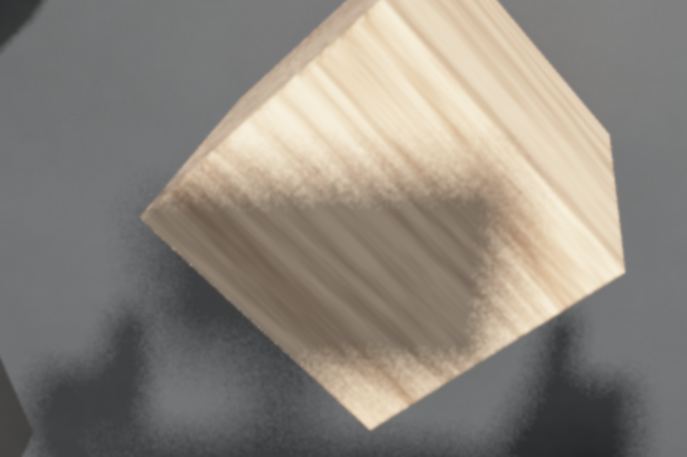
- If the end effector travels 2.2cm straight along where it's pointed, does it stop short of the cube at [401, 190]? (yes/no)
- Yes
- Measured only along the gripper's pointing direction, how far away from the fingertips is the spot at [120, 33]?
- Approx. 3.9in
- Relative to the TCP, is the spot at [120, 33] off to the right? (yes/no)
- No
